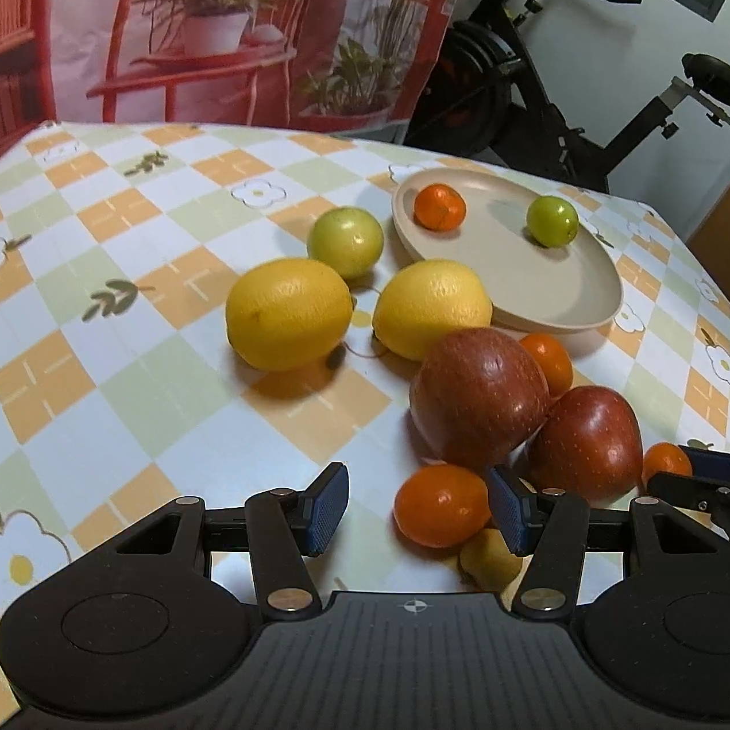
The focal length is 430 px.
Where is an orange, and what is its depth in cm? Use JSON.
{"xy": [439, 207], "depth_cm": 30.6}
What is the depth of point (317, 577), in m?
0.164
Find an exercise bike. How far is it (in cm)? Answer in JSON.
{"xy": [464, 114], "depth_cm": 118.5}
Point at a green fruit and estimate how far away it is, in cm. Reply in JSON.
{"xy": [551, 215], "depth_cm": 33.9}
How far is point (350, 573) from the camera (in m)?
0.169
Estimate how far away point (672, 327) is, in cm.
36.7
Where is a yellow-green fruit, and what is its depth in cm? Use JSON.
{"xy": [289, 308], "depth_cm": 18.3}
